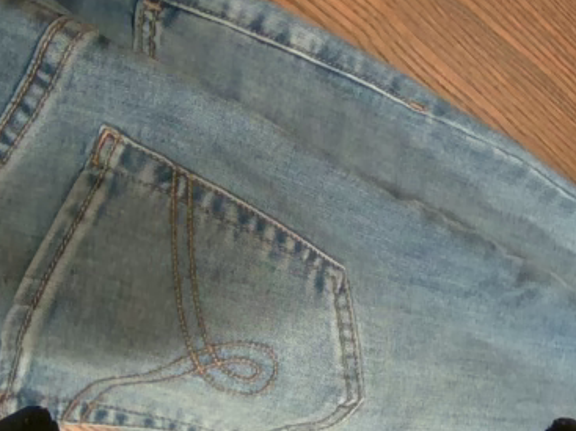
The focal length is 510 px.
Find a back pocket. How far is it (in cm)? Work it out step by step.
Location: (190, 301)
Edge pixels: (25, 266), (356, 313)
Size in pixels = sqrt((356 - 25)^2 + (313 - 266)^2) = 334 px
True size: about 17.2 cm
Depth = focal length * true size / size in pixels = 510 * 17.2 / 334 = 26.3 cm
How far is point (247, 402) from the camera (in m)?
0.284
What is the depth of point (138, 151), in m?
0.248
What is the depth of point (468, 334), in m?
0.308
